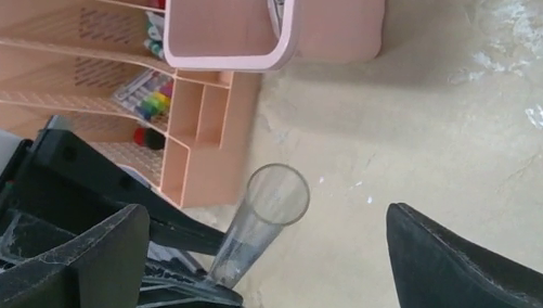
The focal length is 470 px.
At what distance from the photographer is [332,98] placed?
52.6 cm

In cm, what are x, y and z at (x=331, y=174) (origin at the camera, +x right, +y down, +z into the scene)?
(6.7, 2.3, 52.9)

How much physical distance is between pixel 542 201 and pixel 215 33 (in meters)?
0.372

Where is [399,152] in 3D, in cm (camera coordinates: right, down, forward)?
(12.4, -0.1, 45.8)

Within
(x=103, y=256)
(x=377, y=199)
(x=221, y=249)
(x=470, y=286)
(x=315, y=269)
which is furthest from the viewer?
(x=315, y=269)

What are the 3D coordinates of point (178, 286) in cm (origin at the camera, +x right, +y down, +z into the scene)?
(-4.9, 7.0, 24.7)

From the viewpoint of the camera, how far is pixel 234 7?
0.554 meters

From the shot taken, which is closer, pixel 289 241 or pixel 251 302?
pixel 289 241

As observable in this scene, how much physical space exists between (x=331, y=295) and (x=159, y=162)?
376 millimetres

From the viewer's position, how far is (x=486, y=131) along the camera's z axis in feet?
1.282

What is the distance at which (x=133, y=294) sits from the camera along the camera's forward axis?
0.130 m

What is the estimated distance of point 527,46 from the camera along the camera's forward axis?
36.5 centimetres

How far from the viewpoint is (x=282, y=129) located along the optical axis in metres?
0.593

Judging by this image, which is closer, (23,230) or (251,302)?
(23,230)

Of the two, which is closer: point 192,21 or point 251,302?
point 192,21

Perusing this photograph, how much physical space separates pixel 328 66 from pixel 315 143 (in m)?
0.088

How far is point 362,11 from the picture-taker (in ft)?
1.413

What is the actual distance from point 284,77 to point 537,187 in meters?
0.318

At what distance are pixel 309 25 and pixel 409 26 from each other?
0.398 feet

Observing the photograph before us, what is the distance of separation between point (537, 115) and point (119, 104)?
1.971 ft

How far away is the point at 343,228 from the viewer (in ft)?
1.692

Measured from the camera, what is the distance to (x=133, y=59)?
73.7 centimetres

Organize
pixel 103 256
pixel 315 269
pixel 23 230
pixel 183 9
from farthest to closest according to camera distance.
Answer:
pixel 315 269 → pixel 183 9 → pixel 23 230 → pixel 103 256
